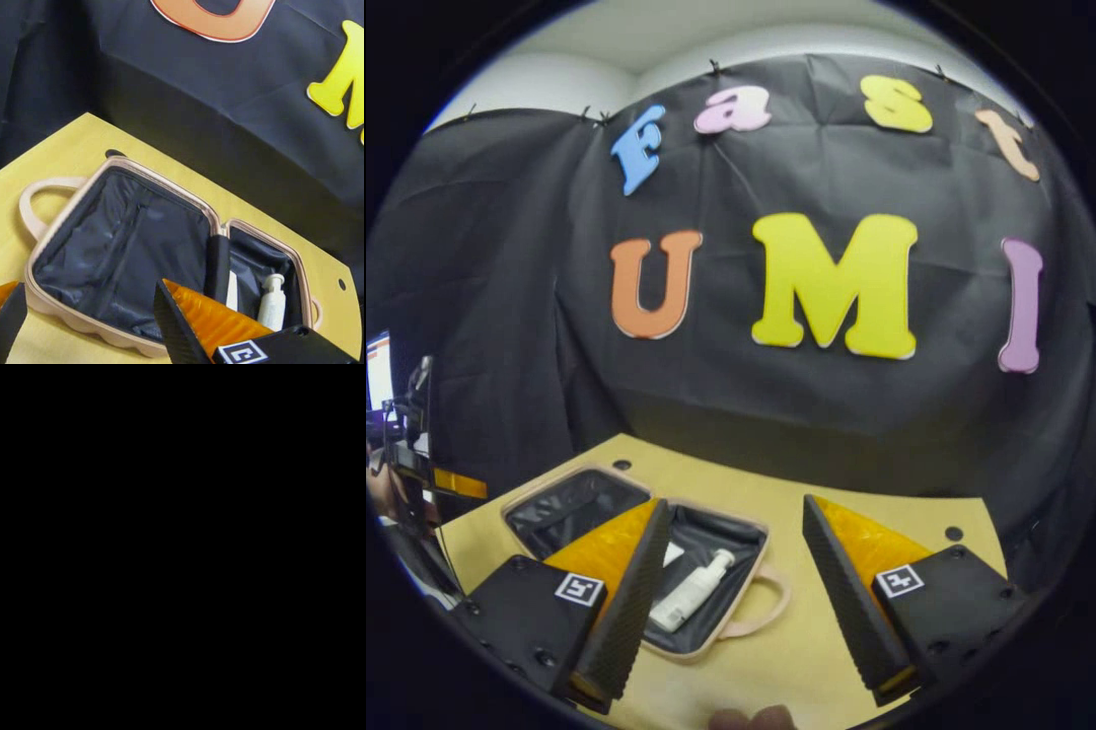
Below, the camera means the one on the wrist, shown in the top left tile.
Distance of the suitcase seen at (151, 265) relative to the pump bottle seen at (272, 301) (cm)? 25.7
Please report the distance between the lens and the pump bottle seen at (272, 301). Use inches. 16.0
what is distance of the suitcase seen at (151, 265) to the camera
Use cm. 30.2
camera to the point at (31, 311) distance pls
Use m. 0.217
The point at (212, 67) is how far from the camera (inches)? 20.6
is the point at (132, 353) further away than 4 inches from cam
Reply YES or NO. YES
